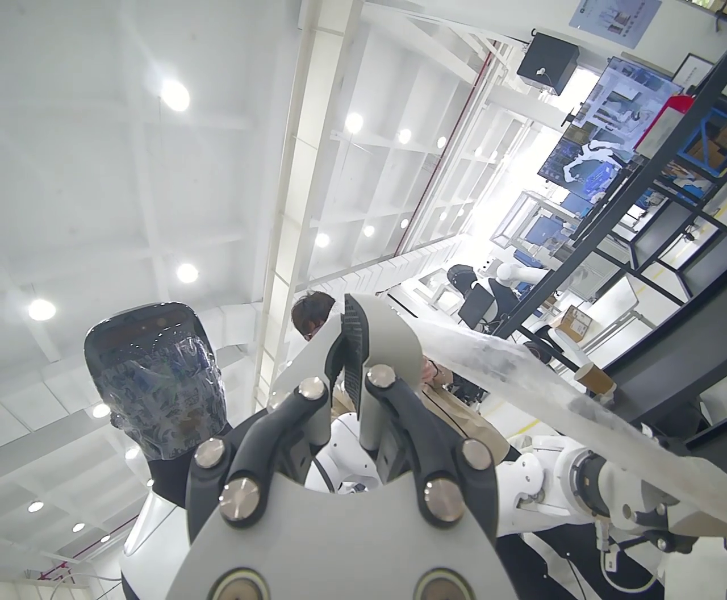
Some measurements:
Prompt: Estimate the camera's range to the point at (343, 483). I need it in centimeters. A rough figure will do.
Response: 48 cm

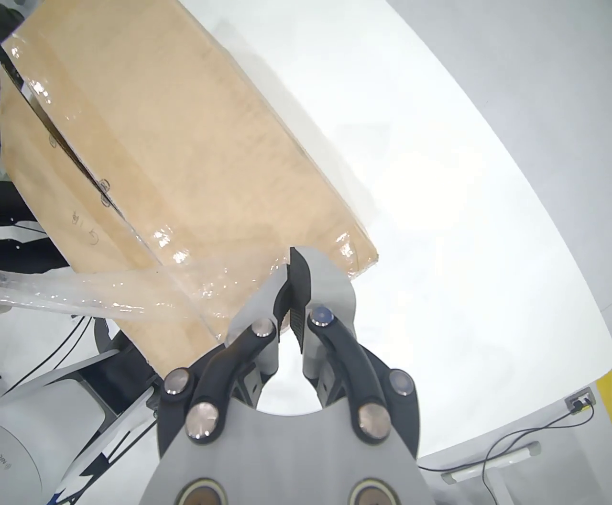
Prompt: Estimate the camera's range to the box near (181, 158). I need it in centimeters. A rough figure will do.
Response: 15 cm

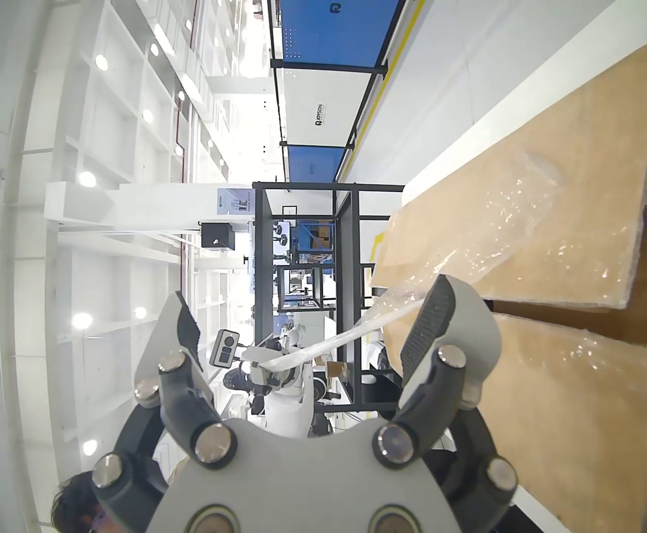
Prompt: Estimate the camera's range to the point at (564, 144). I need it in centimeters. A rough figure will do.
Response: 12 cm

